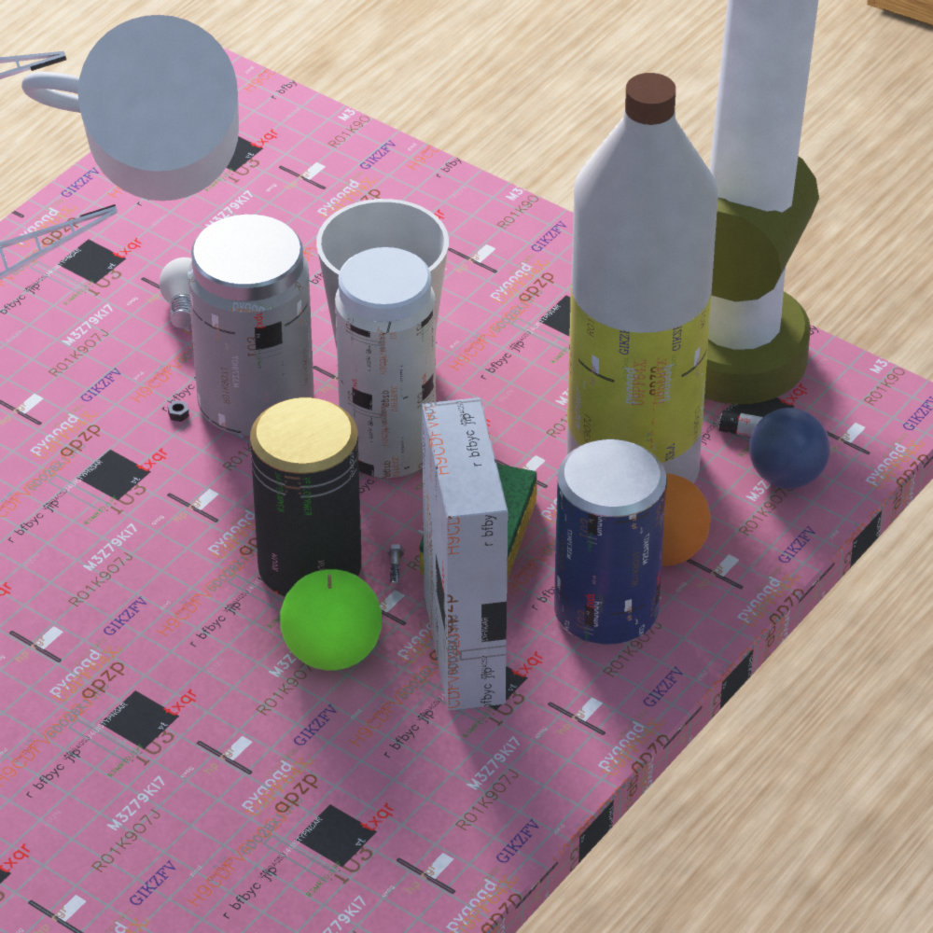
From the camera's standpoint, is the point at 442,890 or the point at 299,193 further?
the point at 299,193

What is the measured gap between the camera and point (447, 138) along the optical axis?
3.829 m

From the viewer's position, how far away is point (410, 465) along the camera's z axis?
87.05 inches

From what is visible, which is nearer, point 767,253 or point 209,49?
point 209,49

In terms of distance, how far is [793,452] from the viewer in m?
2.178

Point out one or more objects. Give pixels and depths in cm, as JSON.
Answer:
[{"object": "jar", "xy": [249, 319], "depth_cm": 217.0}, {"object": "box", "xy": [465, 552], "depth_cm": 198.1}]

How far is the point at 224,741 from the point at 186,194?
1.090 feet

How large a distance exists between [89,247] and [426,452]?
45.4 centimetres

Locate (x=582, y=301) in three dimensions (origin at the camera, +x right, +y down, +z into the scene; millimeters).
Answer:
(72, -102, 2103)

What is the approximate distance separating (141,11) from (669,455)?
196.8 centimetres

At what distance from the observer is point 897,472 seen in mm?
2226

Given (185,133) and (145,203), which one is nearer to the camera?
(185,133)

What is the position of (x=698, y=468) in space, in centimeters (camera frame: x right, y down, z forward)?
(15.2, 0.2, 222.0)

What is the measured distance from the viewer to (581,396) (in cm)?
215.7

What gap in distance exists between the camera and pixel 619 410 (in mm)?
2142

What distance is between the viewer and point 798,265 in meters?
3.673

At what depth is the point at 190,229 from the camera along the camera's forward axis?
7.878ft

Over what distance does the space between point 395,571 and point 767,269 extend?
31.0 centimetres
